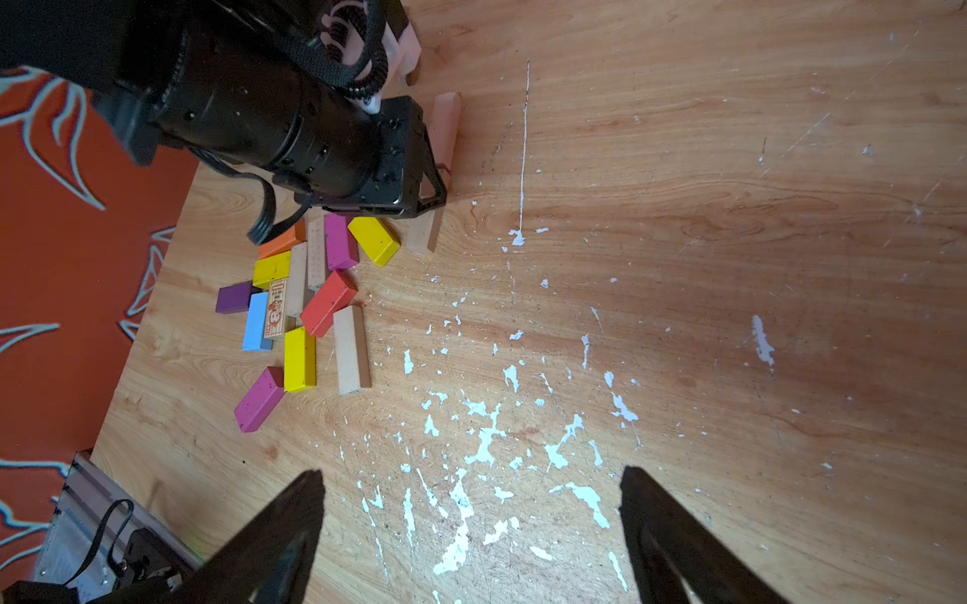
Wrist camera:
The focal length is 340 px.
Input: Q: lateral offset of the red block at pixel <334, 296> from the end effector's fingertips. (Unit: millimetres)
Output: 143 mm to the left
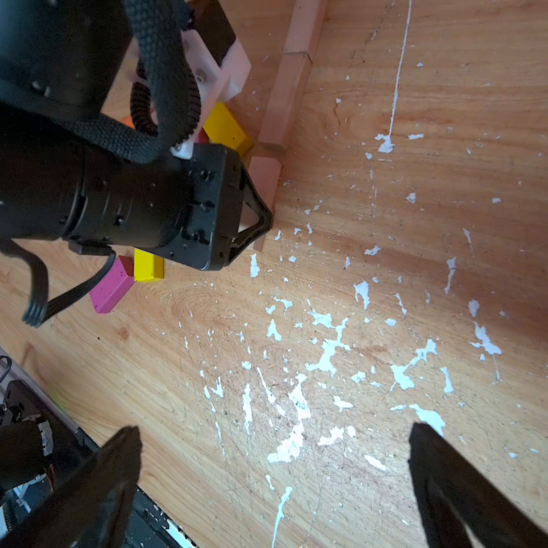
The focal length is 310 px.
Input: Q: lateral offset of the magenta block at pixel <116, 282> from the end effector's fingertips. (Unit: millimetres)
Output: 176 mm to the left
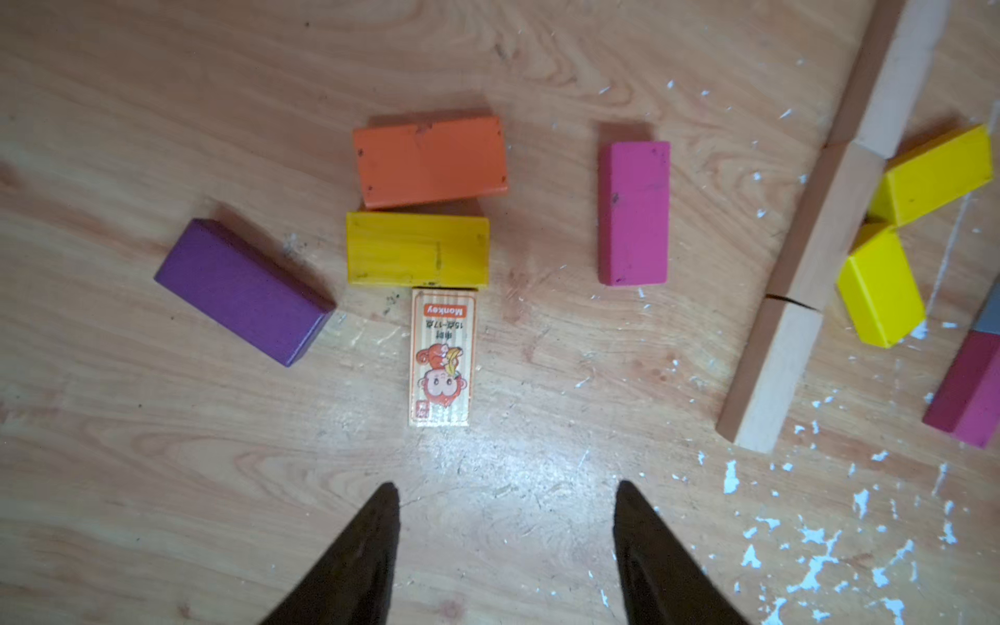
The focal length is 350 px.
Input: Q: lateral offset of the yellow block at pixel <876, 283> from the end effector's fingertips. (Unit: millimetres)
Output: 194 mm to the right
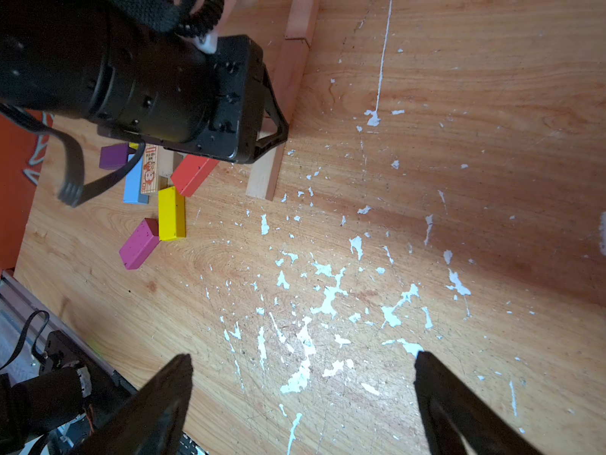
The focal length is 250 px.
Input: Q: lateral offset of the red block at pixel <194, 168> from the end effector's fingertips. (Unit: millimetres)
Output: 128 mm to the left
